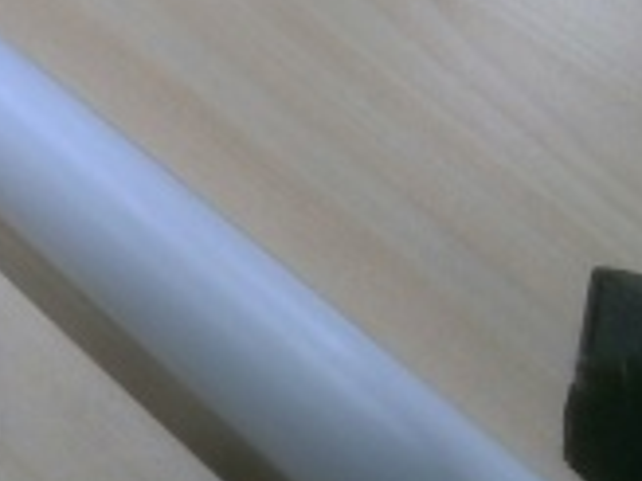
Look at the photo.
Operator: Range to the spot at pixel (456,236) (centimetres)?
Robot: ~17.7 centimeters
Operator: At what distance from the camera does the spot at pixel (475,33) appear (centimetres)?
Robot: ~20.5 centimeters
Operator: How much distance lies between the spot at pixel (475,33) and the spot at pixel (471,131), point to point (centimetres)?
Robot: ~2.8 centimeters
Operator: Tell me whether the spot at pixel (557,451) is closer to the camera than the spot at pixel (471,131). Yes or no?
Robot: Yes
Operator: Estimate the camera's range to the spot at pixel (401,291). In centimetres, please.
Robot: ~16.8 centimeters
